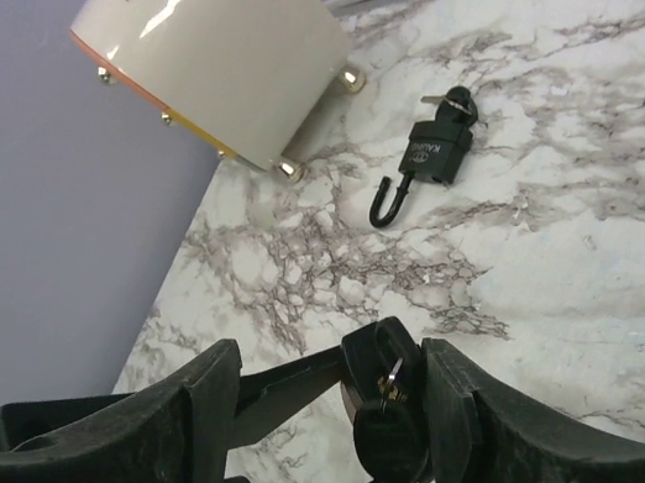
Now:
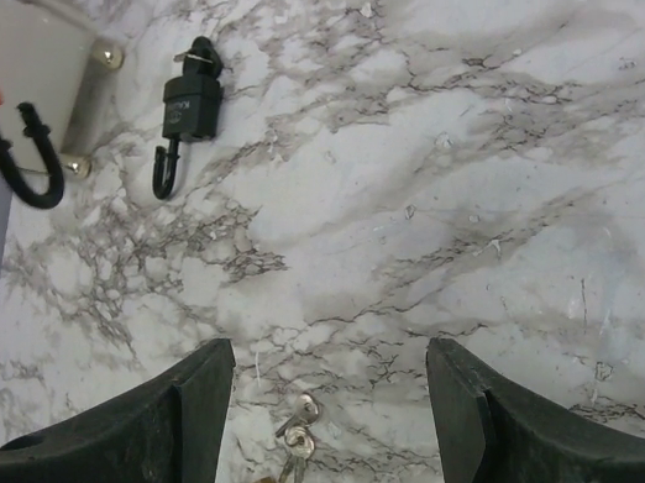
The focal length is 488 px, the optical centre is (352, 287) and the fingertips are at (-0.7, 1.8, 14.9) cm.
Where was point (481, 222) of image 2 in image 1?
out of view
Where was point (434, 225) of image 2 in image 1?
out of view
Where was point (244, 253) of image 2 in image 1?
[459, 308]
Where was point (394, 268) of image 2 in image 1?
out of view
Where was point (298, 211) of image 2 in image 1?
[536, 286]
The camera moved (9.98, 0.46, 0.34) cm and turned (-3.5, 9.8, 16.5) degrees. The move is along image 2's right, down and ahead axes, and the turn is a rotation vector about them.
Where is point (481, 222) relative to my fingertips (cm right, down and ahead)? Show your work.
Match in image 1: out of view, so can't triangulate
Estimated depth ≈ 26.7 cm
Right of the camera = (x − centre x) × depth ÷ focal length = (481 − 352) × 26.7 ÷ 488 = 7.1 cm
Down from the camera = (y − centre y) × depth ÷ focal length = (222 − 287) × 26.7 ÷ 488 = -3.6 cm
Offset = (right, down, depth) − fingertips = (7.1, -3.6, 26.7) − (-0.7, 1.8, 14.9) = (7.8, -5.4, 11.8) cm
If I closed now, would that point be between the fingertips? no
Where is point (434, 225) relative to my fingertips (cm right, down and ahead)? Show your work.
Match in image 1: out of view, so can't triangulate
Estimated depth ≈ 28.4 cm
Right of the camera = (x − centre x) × depth ÷ focal length = (434 − 352) × 28.4 ÷ 488 = 4.8 cm
Down from the camera = (y − centre y) × depth ÷ focal length = (225 − 287) × 28.4 ÷ 488 = -3.6 cm
Offset = (right, down, depth) − fingertips = (4.8, -3.6, 28.4) − (-0.7, 1.8, 14.9) = (5.5, -5.4, 13.5) cm
If I closed now, would that point be between the fingertips? no
